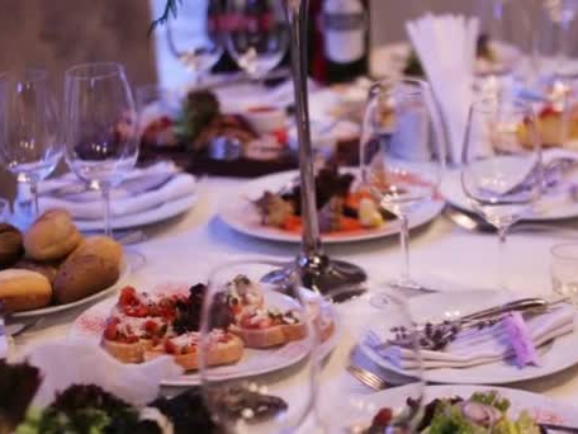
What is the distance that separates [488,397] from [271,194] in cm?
68

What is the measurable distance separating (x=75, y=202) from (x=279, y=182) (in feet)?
1.13

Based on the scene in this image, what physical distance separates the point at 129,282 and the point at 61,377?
50 centimetres

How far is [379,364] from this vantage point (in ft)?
3.53

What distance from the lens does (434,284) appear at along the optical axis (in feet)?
4.45

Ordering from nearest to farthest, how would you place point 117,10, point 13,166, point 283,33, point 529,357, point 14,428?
1. point 14,428
2. point 529,357
3. point 13,166
4. point 283,33
5. point 117,10

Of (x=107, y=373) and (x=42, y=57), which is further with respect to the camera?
(x=42, y=57)

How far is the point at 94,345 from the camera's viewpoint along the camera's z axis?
0.95 meters

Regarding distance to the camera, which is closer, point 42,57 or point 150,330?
point 150,330

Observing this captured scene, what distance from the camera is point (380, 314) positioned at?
36.4 inches

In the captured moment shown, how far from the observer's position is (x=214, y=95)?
81.1 inches

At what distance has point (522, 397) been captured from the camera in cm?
103

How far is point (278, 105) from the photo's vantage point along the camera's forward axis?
7.41ft

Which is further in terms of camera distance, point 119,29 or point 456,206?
point 119,29

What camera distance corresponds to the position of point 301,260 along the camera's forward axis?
4.62ft

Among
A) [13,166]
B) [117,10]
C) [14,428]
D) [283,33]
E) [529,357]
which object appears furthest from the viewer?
[117,10]

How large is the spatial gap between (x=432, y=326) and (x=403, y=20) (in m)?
3.38

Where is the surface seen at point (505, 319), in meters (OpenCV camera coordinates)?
(0.24, 0.11, 1.17)

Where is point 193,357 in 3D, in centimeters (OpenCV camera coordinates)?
(-10, 14, 109)

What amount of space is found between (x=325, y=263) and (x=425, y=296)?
18cm

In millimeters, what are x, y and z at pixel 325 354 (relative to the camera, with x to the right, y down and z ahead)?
(27, 104, 804)

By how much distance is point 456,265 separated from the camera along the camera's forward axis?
4.76 feet

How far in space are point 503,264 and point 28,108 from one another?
67cm
